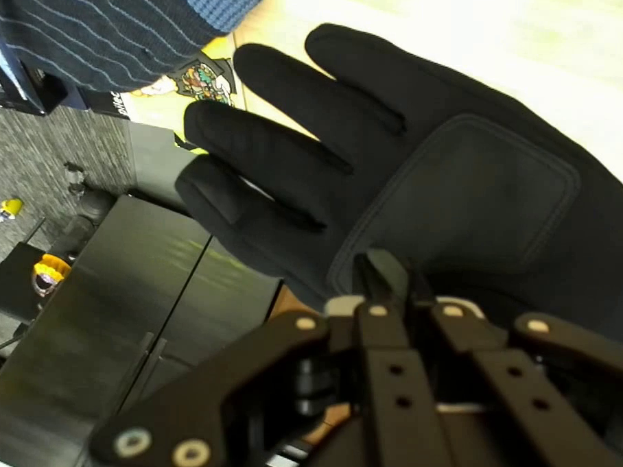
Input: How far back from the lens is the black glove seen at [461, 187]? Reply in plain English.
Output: Looking through the camera, the black glove seen at [461, 187] is about 17.2 cm away.
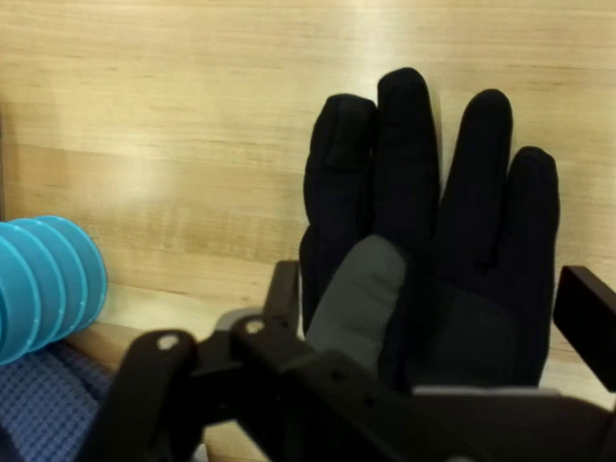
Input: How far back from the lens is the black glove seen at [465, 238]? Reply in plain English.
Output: Looking through the camera, the black glove seen at [465, 238] is about 20.6 cm away.
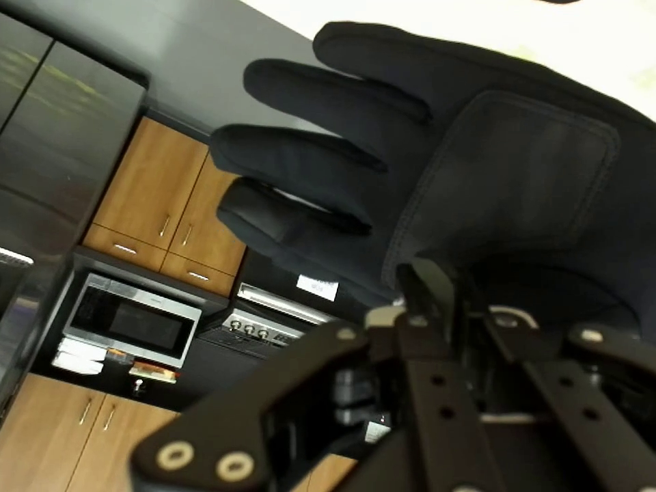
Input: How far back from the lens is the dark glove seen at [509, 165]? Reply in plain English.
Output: Looking through the camera, the dark glove seen at [509, 165] is about 17.4 cm away.
